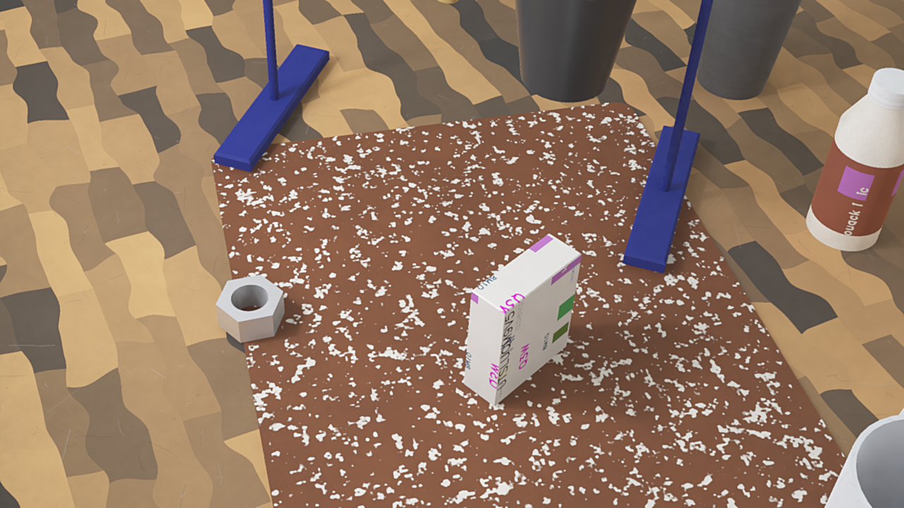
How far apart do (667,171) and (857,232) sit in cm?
14.3

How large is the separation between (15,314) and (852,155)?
1.892ft

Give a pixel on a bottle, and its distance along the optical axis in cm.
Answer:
[861, 168], 81.1 cm

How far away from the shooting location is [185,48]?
3.312 ft

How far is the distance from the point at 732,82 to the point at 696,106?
36mm

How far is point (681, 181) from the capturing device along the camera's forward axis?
0.889m

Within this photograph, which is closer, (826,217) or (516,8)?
(516,8)

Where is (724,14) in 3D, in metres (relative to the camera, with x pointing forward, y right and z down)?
(0.936, 0.217, -0.191)

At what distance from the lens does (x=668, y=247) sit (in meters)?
0.836

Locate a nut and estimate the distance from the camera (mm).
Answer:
[247,297], 785 mm

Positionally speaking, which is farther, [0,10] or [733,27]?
[0,10]

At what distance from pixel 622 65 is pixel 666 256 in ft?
0.833

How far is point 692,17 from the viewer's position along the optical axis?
108.2 cm

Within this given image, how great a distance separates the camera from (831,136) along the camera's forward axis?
96.1cm

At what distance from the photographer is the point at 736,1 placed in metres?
0.920

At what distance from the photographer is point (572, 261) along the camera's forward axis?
714 mm

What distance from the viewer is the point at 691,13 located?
3.571ft

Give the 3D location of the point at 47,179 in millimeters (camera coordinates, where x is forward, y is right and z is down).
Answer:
(878, -302, -56)

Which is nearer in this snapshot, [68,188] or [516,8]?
[516,8]
